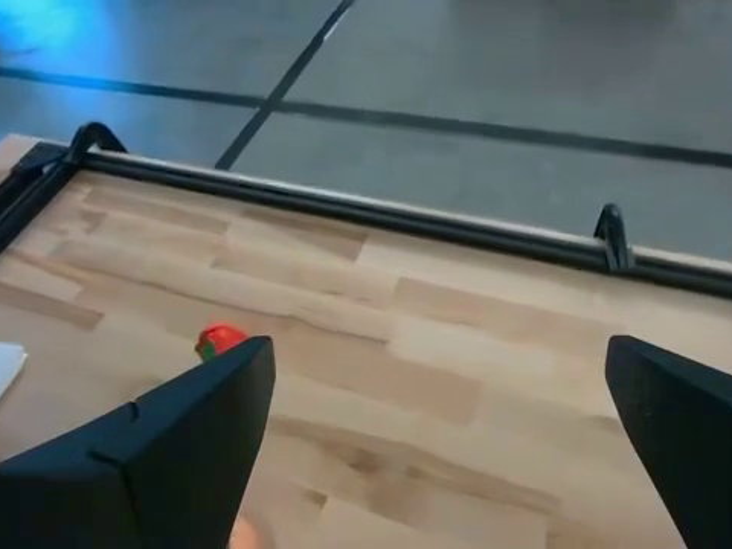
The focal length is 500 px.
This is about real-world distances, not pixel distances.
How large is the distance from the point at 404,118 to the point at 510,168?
20.32 inches

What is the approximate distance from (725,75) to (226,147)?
2005 millimetres

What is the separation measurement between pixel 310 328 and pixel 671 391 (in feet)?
1.439

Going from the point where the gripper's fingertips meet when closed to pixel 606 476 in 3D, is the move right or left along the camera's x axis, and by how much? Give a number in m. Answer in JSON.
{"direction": "right", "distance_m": 0.169}

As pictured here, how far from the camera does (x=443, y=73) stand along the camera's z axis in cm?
213.5

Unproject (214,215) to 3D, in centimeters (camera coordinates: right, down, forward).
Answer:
(-18.5, -7.2, 62.8)

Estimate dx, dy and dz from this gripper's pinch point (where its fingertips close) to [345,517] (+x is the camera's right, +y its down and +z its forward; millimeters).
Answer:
(-36, 177, 292)

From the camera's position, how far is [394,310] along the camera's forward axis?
1.638 feet

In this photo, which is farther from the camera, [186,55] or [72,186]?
[186,55]

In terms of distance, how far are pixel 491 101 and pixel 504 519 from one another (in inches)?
73.99

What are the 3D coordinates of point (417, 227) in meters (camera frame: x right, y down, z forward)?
(0.056, -0.051, 0.537)

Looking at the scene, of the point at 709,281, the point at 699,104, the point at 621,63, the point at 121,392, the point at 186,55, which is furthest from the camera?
the point at 186,55

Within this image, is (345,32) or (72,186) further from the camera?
(345,32)

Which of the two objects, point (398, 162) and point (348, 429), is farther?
point (398, 162)

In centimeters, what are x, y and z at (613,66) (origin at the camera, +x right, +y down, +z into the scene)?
(102.2, -86.0, 195.4)

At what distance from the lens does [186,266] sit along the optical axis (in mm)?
589

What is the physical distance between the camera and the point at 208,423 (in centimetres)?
7.7

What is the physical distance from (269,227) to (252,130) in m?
1.689

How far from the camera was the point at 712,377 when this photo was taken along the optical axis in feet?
0.264

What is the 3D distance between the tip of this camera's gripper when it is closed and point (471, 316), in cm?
38.0

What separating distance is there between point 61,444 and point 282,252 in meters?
0.513

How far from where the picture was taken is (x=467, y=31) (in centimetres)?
228.7

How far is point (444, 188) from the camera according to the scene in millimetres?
1752

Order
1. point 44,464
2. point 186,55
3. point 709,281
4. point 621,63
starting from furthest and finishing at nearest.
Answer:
point 186,55
point 621,63
point 709,281
point 44,464

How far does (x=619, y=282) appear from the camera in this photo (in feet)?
1.523

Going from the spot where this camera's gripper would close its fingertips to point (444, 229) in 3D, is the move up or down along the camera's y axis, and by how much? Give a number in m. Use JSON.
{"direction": "up", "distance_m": 0.066}

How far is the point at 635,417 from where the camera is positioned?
0.096m
